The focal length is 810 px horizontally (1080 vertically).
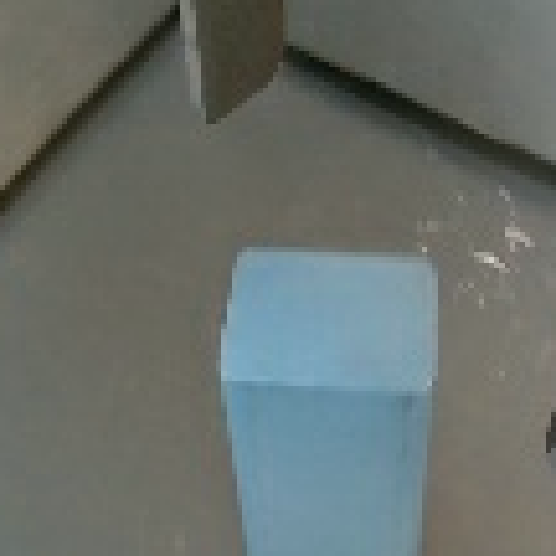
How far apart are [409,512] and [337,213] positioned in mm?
164

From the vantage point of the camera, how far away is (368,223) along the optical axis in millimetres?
316

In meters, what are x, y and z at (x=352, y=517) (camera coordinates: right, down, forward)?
(0.016, 0.038, 0.169)

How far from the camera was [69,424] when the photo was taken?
27.4cm

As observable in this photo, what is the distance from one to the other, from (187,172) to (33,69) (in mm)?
70

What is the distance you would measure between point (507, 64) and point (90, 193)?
0.562 ft

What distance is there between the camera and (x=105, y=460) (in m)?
0.265

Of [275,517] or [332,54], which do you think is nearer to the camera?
[275,517]

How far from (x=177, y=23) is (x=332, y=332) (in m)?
0.270

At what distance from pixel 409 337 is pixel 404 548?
42mm

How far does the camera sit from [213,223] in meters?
0.322

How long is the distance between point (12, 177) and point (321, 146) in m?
0.124

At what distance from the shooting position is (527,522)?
0.789 ft

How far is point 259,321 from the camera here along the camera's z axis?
6.15 inches

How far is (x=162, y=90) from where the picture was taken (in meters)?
0.370

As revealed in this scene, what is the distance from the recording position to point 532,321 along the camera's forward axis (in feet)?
0.931

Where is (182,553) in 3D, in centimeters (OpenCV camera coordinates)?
(-2.9, 6.3, 24.4)

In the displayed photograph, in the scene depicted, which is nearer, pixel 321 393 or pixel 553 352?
pixel 321 393

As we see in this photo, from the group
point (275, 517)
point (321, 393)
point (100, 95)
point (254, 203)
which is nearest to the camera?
point (321, 393)

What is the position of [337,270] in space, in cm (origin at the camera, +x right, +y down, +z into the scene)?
(1.2, -0.1, 16.2)

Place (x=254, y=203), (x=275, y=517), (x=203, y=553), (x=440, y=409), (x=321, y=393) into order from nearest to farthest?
(x=321, y=393)
(x=275, y=517)
(x=203, y=553)
(x=440, y=409)
(x=254, y=203)

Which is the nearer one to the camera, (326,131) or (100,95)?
(326,131)

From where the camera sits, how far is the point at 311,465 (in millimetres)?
161
